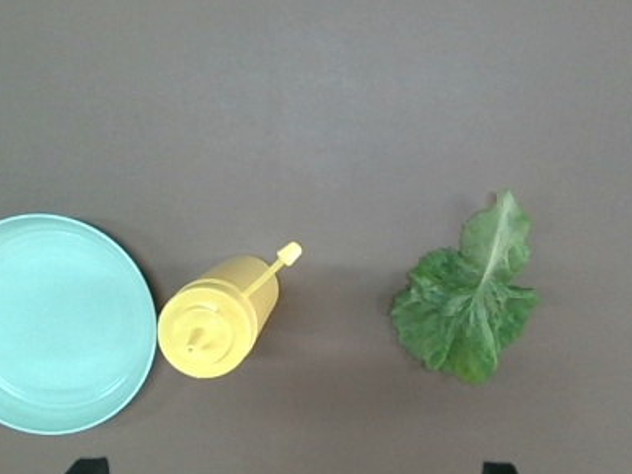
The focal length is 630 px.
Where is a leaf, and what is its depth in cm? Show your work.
Position in the image: (469, 298)
Opposite edges: (422, 363), (526, 215)
Size in pixels = √((526 - 422)² + (363 - 215)²) = 181 px
Actual size ≈ 16.3 cm
Distance = focal length × actual size / size in pixels = 630 × 16.3 / 181 = 56.7 cm
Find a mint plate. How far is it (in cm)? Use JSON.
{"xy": [44, 323], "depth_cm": 57.0}
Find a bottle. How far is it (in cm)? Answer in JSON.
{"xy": [215, 320], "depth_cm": 39.8}
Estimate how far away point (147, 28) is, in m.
0.55
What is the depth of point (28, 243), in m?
0.56
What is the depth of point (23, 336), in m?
0.57
